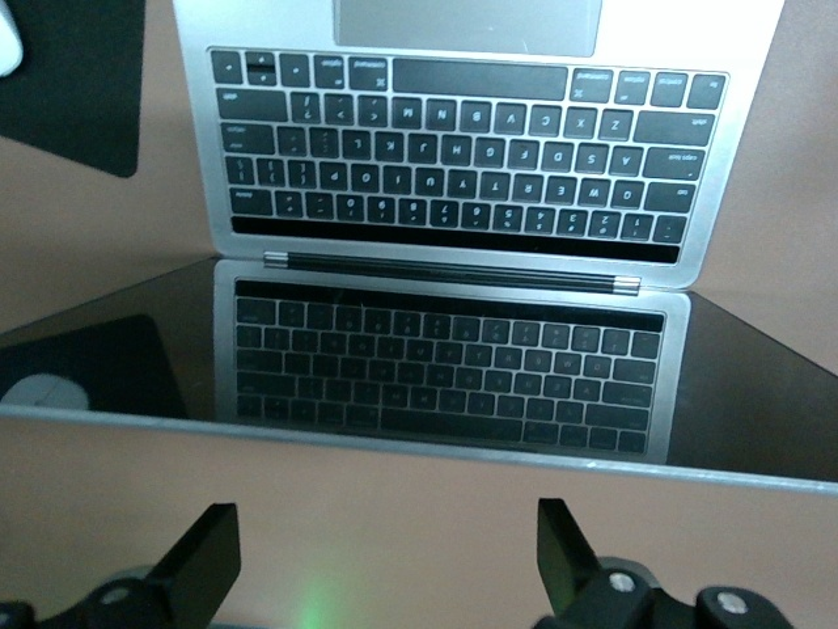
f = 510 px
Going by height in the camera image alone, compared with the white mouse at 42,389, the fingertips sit lower.
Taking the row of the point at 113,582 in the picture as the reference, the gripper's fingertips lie above it.
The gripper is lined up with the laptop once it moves 34 millimeters right and 124 millimeters up.
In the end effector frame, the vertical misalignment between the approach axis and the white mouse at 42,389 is 33 millimeters up.
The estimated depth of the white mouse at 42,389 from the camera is 191 millimeters.
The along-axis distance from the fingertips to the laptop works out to 144 millimeters.
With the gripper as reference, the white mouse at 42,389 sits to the left.
